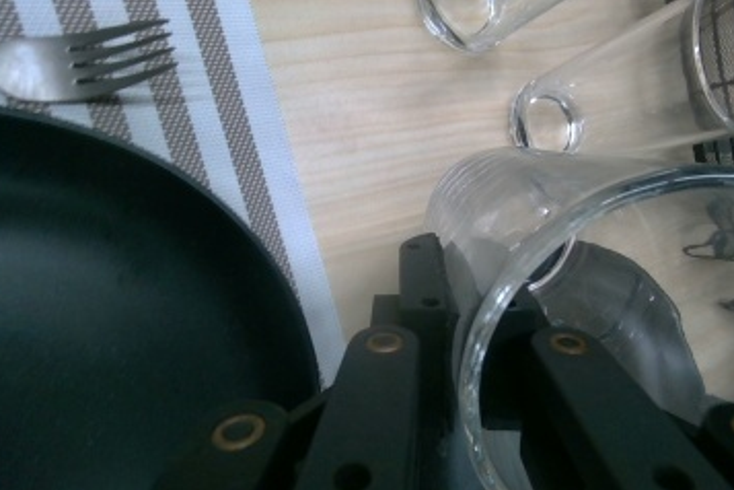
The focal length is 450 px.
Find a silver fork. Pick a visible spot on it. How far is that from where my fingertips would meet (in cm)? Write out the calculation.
Where the fingertips would meet: pixel (443, 274), depth ≈ 11.4 cm
Silver fork: pixel (54, 68), depth ≈ 16.3 cm
Forward = object depth − fingertip depth = 16.3 − 11.4 = 4.9 cm
Right of the fingertips ≈ -13.9 cm
Down from the fingertips ≈ -7.2 cm
Straight-line distance = √(forward² + right² + down²) = √(4.9² + (-13.9)² + (-7.2)²) = 16.4 cm
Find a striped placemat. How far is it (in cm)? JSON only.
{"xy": [200, 116], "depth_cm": 18.5}
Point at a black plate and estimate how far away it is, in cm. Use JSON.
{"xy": [136, 322], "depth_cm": 16.4}
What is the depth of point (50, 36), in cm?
16.3
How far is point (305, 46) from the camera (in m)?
0.21
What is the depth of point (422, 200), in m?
0.23
